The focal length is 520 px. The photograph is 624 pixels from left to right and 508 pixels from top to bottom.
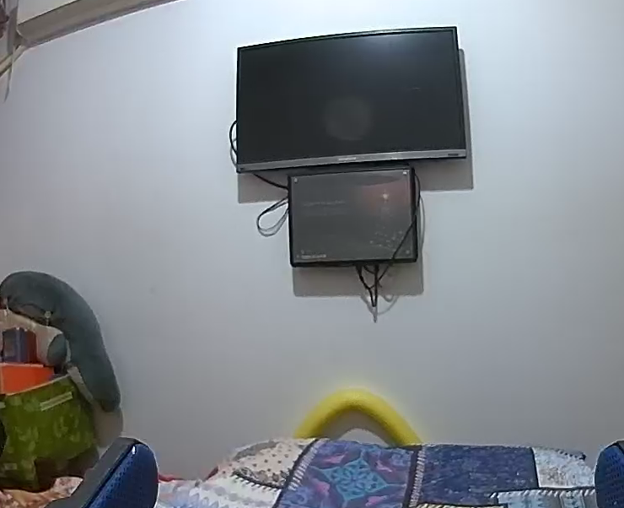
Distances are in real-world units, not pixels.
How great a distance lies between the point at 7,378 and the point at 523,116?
1837mm

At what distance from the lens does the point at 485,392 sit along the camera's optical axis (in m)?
1.533

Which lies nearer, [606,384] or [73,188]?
[606,384]

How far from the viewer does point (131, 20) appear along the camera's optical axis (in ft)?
6.074

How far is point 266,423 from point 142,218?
0.837m

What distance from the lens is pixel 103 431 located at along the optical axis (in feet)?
5.995

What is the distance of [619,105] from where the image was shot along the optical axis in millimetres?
1443

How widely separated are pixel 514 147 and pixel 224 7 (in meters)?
1.141

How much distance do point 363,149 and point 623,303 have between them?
3.130ft

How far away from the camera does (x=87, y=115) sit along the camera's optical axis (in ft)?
6.163

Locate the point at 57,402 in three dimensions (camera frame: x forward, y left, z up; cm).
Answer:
(161.3, 90.0, -48.8)

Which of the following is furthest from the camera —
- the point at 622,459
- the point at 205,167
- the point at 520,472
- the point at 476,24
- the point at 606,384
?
the point at 205,167

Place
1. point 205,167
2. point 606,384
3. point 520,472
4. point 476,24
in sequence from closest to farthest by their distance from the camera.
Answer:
point 520,472, point 606,384, point 476,24, point 205,167

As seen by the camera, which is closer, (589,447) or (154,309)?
(589,447)

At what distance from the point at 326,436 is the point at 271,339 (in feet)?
1.198

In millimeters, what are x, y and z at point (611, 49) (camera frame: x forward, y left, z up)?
(1447, -976, 717)

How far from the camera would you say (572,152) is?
147.9cm

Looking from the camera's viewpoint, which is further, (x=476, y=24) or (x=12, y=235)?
(x=12, y=235)

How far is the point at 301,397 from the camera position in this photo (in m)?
1.665

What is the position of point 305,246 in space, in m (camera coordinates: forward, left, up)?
(1.592, 0.020, 0.022)

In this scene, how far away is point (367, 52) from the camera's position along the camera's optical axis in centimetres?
156.8

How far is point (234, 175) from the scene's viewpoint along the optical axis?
5.682 ft

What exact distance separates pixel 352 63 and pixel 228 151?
504 mm
